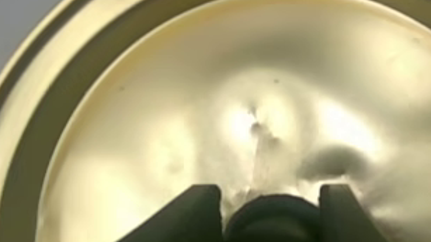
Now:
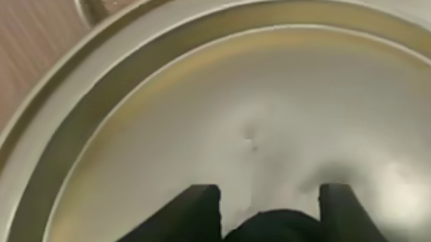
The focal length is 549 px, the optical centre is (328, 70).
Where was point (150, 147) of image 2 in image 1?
out of view
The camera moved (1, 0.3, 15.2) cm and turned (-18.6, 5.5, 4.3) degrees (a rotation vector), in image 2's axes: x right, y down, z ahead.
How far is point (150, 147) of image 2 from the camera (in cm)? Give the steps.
Match in image 1: out of view, so can't triangulate
Depth by eye ≈ 14.8 cm
